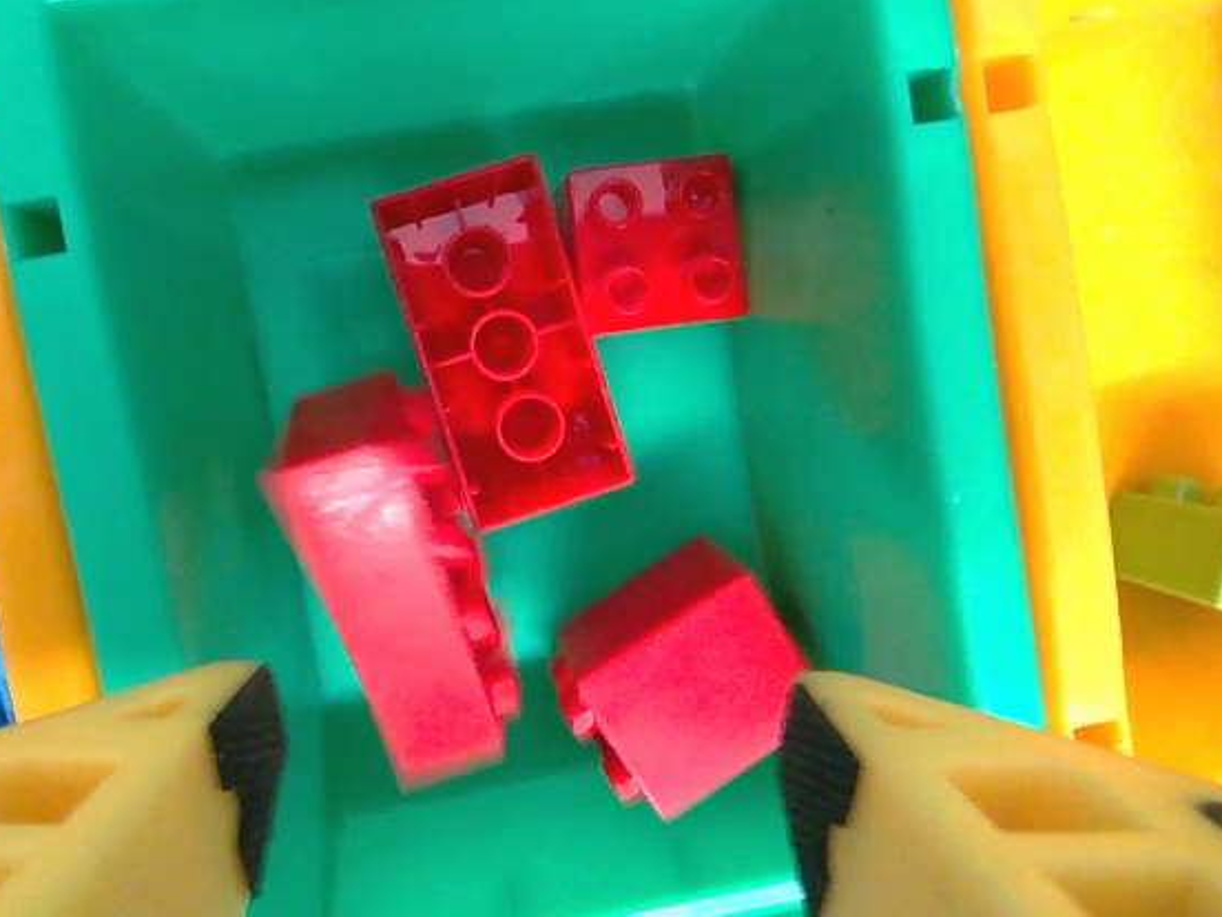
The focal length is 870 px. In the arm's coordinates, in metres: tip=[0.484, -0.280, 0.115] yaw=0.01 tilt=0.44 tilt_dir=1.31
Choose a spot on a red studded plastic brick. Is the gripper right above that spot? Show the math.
Red studded plastic brick: pixel (472, 242)
Where the gripper would land: (489, 579)
Gap right in the image ≈ -0.001 m
Gap up in the image ≈ 0.059 m
Image right, in the arm's axes = (cos(yaw), sin(yaw)) = (cos(0.01), sin(0.01)) = (1.000, 0.010)
Image up, in the arm's axes = (-sin(yaw), cos(yaw)) = (-0.010, 1.000)
Move = gap right × image right + gap up × image up = -0.001 × (1.000, 0.010) + 0.059 × (-0.010, 1.000) = (-0.002, 0.059) m
Target = tip + move = (0.484, -0.280) + (-0.002, 0.059) = (0.482, -0.221) m
Distance to move = √((-0.002)² + 0.059²) = 0.059 m
Lined up (within 0.02 m)? 0.059 ≥ 0.02, so no
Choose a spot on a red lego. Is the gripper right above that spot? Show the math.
Red lego: pixel (678, 667)
Where the gripper would land: (489, 579)
Gap right in the image ≈ 0.036 m
Gap up in the image ≈ -0.018 m
Image right, in the arm's axes = (cos(yaw), sin(yaw)) = (cos(0.01), sin(0.01)) = (1.000, 0.010)
Image up, in the arm's axes = (-sin(yaw), cos(yaw)) = (-0.010, 1.000)
Move = gap right × image right + gap up × image up = 0.036 × (1.000, 0.010) + (-0.018) × (-0.010, 1.000) = (0.036, -0.018) m
Target = tip + move = (0.484, -0.280) + (0.036, -0.018) = (0.520, -0.298) m
Distance to move = √(0.036² + (-0.018)²) = 0.040 m
Lined up (within 0.02 m)? 0.040 ≥ 0.02, so no
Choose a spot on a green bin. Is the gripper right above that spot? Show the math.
Green bin: pixel (206, 85)
Where the gripper would land: (489, 579)
Gap right in the image ≈ -0.044 m
Gap up in the image ≈ 0.080 m
Image right, in the arm's axes = (cos(yaw), sin(yaw)) = (cos(0.01), sin(0.01)) = (1.000, 0.010)
Image up, in the arm's axes = (-sin(yaw), cos(yaw)) = (-0.010, 1.000)
Move = gap right × image right + gap up × image up = -0.044 × (1.000, 0.010) + 0.080 × (-0.010, 1.000) = (-0.045, 0.080) m
Target = tip + move = (0.484, -0.280) + (-0.045, 0.080) = (0.439, -0.200) m
Distance to move = √((-0.045)² + 0.080²) = 0.092 m
Lined up (within 0.02 m)? 0.092 ≥ 0.02, so no
